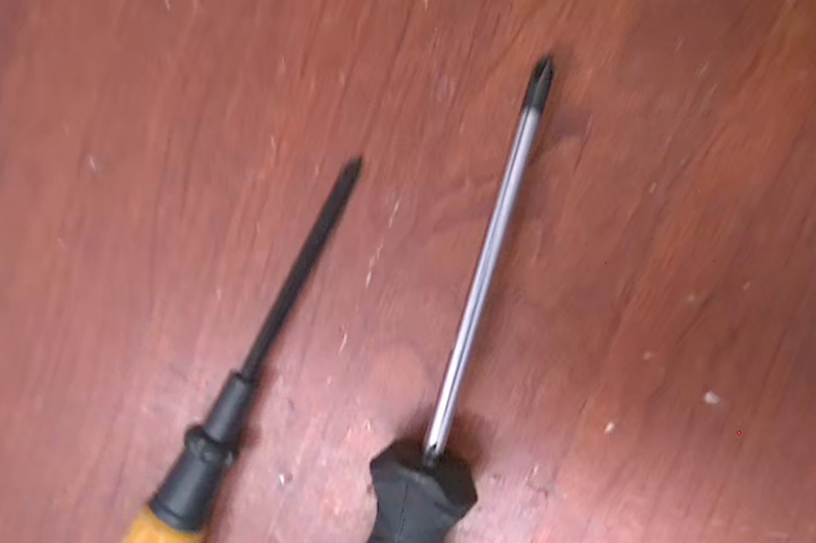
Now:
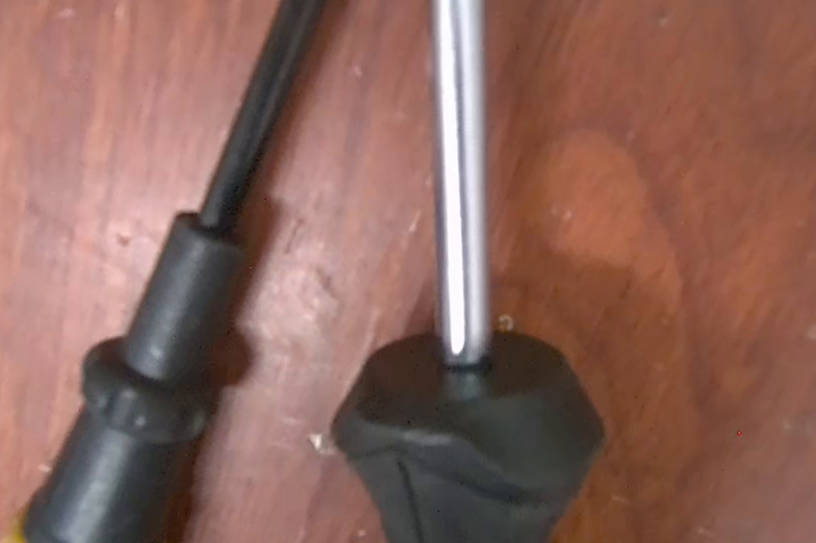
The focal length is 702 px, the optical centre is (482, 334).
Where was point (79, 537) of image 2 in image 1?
[176, 507]
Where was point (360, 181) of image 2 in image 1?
[307, 362]
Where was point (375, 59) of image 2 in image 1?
[317, 312]
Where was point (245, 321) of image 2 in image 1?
[253, 420]
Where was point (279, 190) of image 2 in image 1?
[274, 363]
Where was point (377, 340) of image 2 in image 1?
[310, 430]
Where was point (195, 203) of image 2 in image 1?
[239, 367]
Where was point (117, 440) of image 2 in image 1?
[198, 463]
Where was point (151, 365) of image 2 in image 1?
[215, 433]
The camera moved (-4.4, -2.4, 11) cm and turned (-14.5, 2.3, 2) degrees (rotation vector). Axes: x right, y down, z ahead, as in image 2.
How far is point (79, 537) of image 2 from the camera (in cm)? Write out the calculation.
Match in image 1: (176, 507)
Lens distortion: small, but non-square pixels can throw off triangulation
Depth by eye ≈ 8.3 cm
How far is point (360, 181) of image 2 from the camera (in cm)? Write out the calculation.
Match in image 1: (307, 362)
Lens distortion: small, but non-square pixels can throw off triangulation
Depth by eye ≈ 8.2 cm
